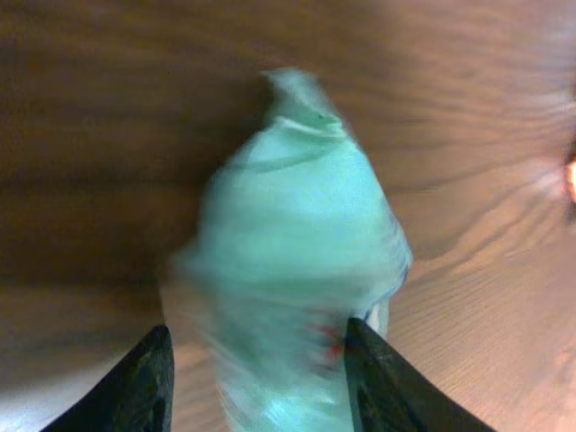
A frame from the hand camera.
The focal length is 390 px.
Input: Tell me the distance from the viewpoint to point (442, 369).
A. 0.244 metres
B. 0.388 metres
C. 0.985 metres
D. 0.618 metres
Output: A
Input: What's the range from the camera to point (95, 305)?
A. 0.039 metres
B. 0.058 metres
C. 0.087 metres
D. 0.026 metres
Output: C
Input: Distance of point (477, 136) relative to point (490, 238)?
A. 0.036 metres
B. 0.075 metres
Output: B
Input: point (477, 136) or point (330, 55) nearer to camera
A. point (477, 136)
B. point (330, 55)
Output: B
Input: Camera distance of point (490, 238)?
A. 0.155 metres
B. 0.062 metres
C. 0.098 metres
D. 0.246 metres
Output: D
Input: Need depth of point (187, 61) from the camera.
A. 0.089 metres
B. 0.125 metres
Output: A
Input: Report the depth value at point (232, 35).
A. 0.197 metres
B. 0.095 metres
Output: B
